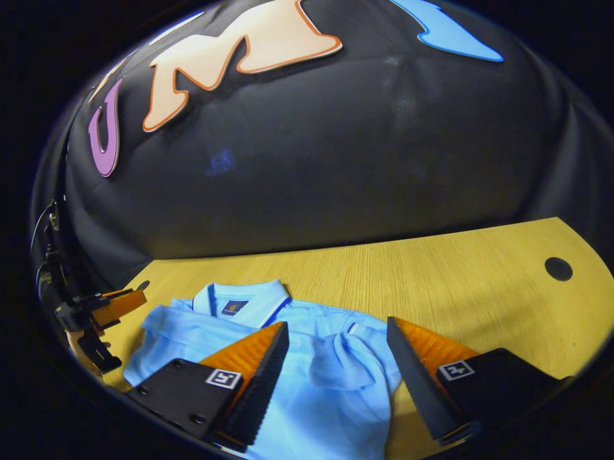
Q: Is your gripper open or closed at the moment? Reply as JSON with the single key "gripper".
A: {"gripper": "open"}
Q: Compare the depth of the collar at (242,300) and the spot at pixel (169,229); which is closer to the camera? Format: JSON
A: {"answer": "collar at (242,300)"}
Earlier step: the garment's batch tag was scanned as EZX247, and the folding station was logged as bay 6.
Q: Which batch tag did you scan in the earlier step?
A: Batch tag EZX247
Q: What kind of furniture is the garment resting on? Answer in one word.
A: Table
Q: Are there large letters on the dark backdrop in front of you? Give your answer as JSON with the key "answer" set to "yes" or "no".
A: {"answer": "yes"}
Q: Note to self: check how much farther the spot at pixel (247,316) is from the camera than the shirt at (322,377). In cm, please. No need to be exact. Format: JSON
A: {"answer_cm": 10}
